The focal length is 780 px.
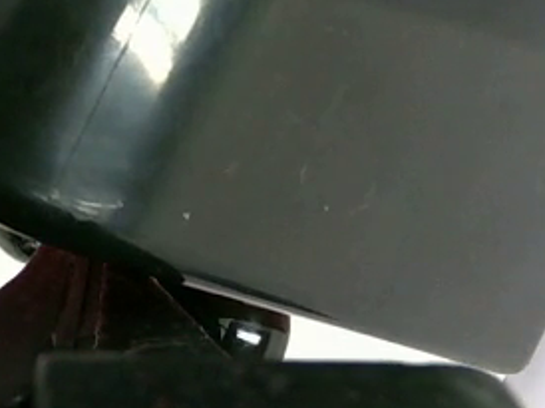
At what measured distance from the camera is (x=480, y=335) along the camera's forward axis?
0.536 feet

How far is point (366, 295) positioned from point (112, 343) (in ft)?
0.165

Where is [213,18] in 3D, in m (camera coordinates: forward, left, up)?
(0.080, 0.006, 0.019)

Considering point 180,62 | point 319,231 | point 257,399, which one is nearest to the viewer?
point 257,399

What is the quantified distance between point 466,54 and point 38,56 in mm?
69

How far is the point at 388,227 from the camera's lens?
0.121 m

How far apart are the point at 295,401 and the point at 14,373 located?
47mm

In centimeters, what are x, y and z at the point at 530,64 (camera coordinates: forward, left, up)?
(13.4, -4.1, 2.3)

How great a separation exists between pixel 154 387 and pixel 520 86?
0.372 ft

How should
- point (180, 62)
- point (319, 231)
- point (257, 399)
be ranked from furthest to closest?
point (319, 231) > point (180, 62) > point (257, 399)

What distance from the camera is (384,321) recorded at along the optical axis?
13.2 cm

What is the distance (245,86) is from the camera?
8.7 cm

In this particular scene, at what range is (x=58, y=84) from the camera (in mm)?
73

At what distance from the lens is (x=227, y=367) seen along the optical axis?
0.035 m

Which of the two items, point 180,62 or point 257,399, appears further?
point 180,62

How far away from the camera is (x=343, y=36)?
0.316ft

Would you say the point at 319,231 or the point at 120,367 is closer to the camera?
the point at 120,367

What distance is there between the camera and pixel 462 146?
0.421 feet

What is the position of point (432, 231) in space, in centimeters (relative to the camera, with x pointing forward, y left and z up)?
(13.2, -2.5, -0.4)

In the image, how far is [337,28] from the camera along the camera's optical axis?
9.5 cm

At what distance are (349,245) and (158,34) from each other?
4.9cm

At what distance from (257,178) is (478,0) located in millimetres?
46
